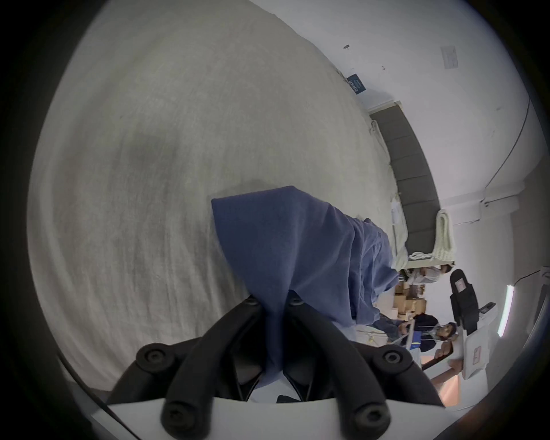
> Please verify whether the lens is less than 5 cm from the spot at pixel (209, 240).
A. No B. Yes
A.
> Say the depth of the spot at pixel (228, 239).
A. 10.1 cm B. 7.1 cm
A.
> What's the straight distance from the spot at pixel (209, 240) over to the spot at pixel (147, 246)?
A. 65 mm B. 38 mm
B.
